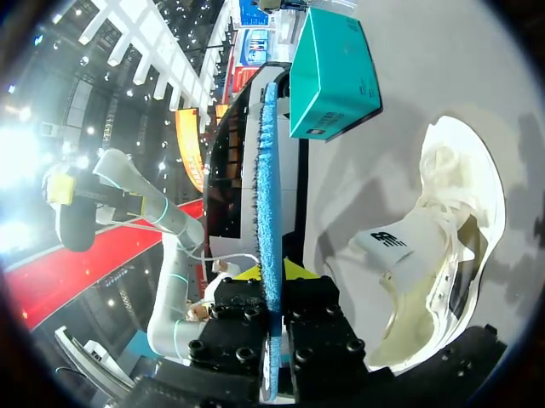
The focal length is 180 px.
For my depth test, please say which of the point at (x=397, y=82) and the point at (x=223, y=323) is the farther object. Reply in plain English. It would be the point at (x=397, y=82).
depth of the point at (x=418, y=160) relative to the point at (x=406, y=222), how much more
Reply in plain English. The point at (x=418, y=160) is farther by 4.1 in.
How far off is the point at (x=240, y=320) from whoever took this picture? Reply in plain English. It's about 2.6 in away.
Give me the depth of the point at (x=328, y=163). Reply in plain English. Looks like 25.0 in.
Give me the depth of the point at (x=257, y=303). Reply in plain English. Maybe 2.9 in.
